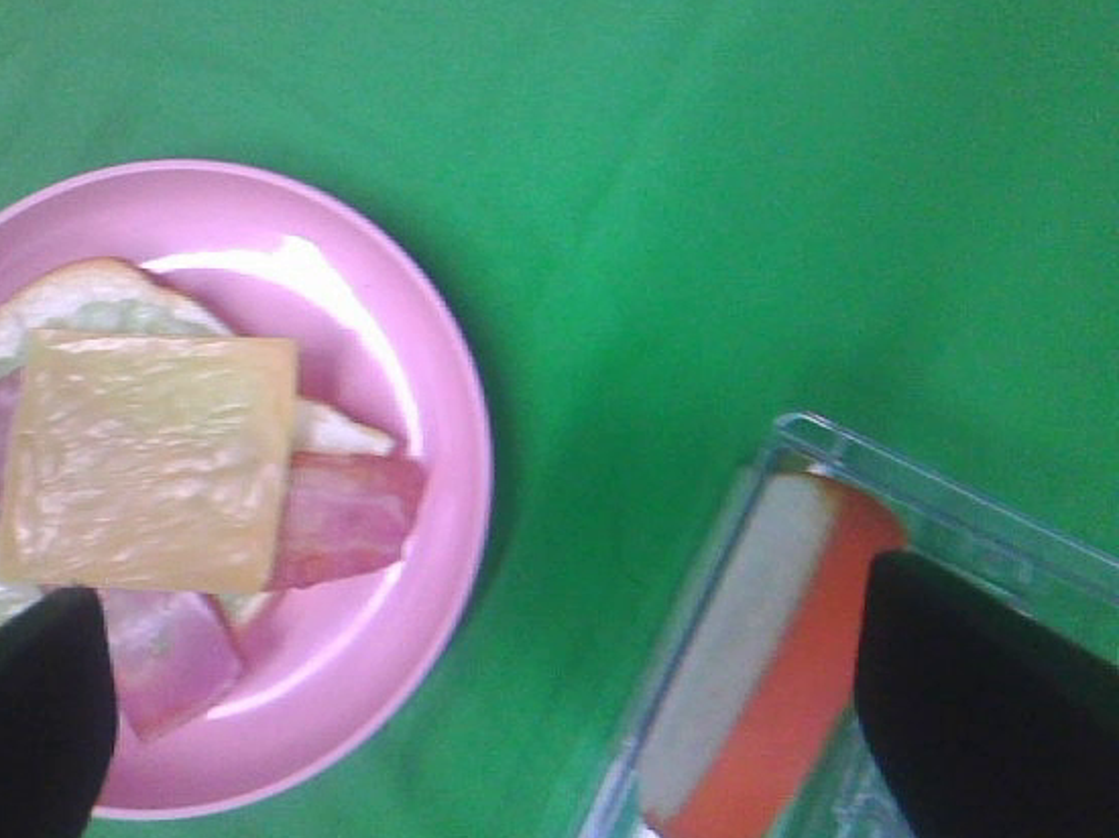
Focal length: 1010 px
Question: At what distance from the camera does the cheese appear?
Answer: 33.1 cm

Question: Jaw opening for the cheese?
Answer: 8.6 cm

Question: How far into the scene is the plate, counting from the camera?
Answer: 35.6 cm

